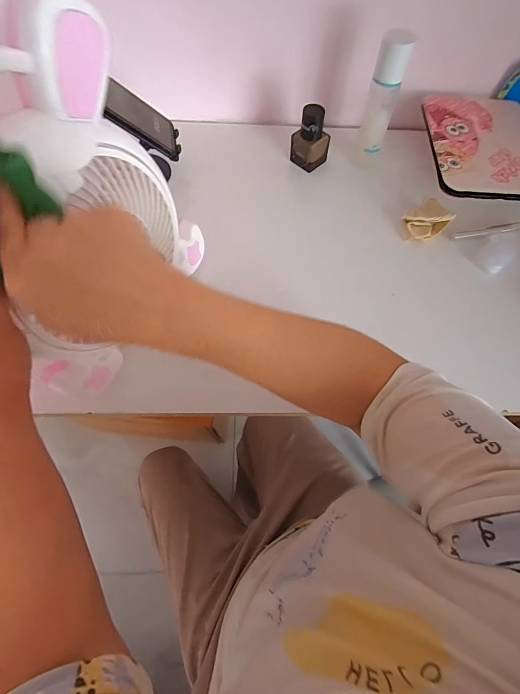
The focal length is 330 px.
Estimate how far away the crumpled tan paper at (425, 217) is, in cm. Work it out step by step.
Edges: (407, 237), (447, 209)
True size ≈ 7.2 cm
Size in pixels = √((447 − 407)² + (237 − 209)²) = 49 px
Depth = focal length × true size ÷ size in pixels = 330 × 7.2 ÷ 49 = 48.5 cm
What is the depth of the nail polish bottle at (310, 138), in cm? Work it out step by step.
Edges: (318, 103), (305, 171)
True size ≈ 11.0 cm
Size in pixels = √((318 − 305)² + (171 − 103)²) = 69 px
Depth = focal length × true size ÷ size in pixels = 330 × 11.0 ÷ 69 = 52.6 cm
